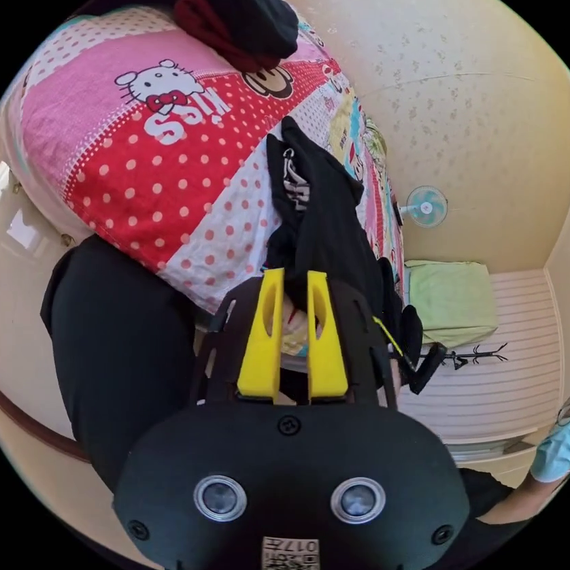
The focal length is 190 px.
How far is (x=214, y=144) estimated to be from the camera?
0.164 m

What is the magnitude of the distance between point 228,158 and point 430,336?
9.525ft

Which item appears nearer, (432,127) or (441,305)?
(432,127)

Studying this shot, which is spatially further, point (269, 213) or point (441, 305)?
point (441, 305)

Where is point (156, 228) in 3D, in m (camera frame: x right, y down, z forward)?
(-0.117, -0.050, 0.148)

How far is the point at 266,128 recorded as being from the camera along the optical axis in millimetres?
239

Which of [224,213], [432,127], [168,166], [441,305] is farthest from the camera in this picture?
[441,305]

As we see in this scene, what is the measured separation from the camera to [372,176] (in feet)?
3.254

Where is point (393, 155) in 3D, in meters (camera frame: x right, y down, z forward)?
(1.049, -1.272, 1.425)

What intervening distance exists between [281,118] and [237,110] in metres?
0.134

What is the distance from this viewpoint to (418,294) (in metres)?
2.262

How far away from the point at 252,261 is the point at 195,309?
0.097 metres

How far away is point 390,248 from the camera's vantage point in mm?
1044

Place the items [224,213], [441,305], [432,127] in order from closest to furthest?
[224,213] < [432,127] < [441,305]

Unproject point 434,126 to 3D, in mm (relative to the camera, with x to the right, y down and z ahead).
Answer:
(1327, -1422, 1006)

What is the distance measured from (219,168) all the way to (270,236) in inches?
3.85

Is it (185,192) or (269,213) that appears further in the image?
(269,213)

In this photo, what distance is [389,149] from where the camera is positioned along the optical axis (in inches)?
54.98

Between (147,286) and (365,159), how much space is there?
1.230 meters

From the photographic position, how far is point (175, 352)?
6.77 inches

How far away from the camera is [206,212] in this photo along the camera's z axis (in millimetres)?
169

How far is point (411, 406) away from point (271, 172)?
3.239 meters

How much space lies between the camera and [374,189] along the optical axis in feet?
3.021
